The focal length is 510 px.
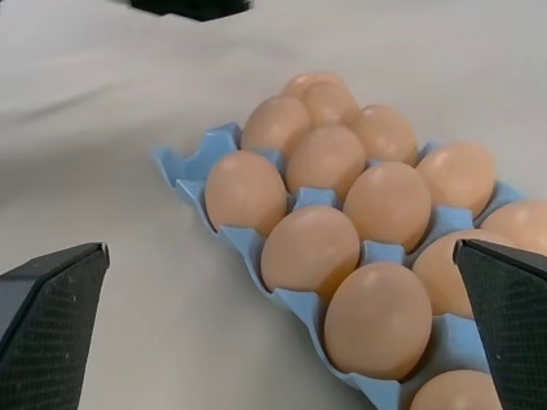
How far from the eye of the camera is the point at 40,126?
0.380 meters

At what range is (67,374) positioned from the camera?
0.079 meters

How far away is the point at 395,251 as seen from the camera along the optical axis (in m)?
0.216

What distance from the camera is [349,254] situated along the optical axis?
0.209 meters

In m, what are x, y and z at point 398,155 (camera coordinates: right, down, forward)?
(0.067, -0.026, 0.277)

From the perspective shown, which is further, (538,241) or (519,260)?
(538,241)

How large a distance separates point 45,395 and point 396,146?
23.6cm

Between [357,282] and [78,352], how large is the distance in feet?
0.401

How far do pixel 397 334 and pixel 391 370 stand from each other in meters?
0.013

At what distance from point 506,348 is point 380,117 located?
216 mm

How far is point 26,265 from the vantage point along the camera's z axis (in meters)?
0.078

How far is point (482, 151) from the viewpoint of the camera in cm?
26.3

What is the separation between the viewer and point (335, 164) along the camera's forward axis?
254 millimetres

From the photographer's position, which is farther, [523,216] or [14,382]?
[523,216]

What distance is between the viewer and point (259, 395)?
22.1 cm

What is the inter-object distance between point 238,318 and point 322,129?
0.348ft

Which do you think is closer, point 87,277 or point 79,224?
point 87,277

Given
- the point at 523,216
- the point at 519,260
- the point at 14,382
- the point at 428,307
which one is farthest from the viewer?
the point at 523,216

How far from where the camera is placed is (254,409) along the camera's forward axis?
215 mm

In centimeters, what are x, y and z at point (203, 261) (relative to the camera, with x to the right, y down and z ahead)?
(-3.9, 3.2, 28.4)

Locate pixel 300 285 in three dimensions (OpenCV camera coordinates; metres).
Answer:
(0.011, 0.032, 0.204)

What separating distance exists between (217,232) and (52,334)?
0.566ft

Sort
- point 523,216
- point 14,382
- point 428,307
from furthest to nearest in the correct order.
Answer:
point 523,216
point 428,307
point 14,382
